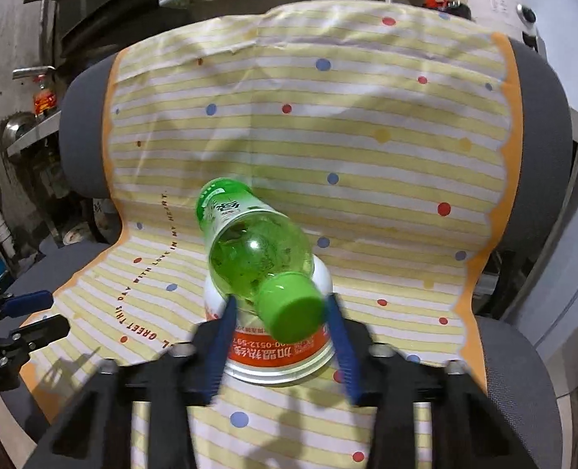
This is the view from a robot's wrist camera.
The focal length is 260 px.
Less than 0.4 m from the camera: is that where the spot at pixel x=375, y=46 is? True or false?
True
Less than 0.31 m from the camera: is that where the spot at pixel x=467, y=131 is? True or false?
True
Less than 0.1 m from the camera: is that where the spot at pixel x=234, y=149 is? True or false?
False
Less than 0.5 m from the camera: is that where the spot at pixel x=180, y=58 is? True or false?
True
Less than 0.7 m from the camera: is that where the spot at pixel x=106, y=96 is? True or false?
True
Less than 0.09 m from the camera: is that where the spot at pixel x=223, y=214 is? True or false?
False
